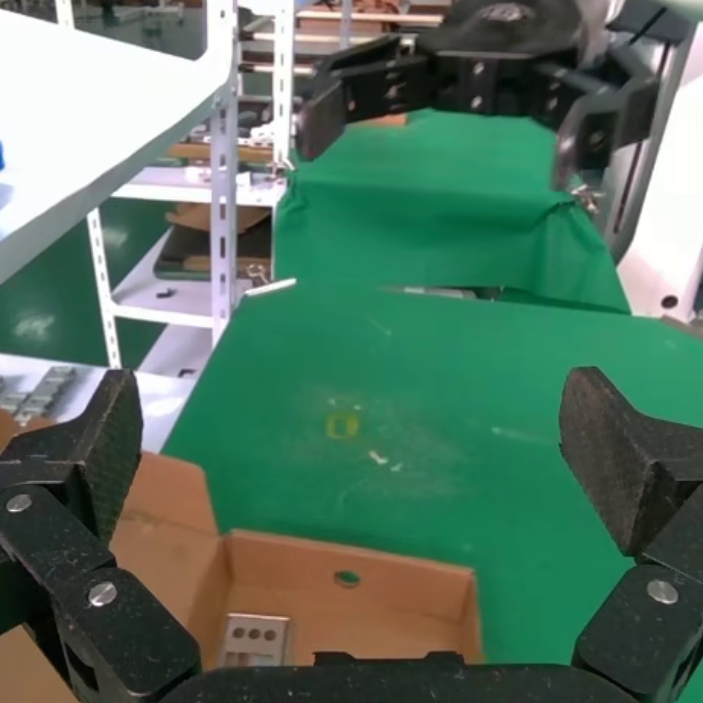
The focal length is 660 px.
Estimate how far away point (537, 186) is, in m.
1.27
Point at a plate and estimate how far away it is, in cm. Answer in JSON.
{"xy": [251, 639], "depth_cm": 44.7}
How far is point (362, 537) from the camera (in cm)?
53.3
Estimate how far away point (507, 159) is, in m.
1.38
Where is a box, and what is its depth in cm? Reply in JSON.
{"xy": [341, 597], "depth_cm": 47.7}
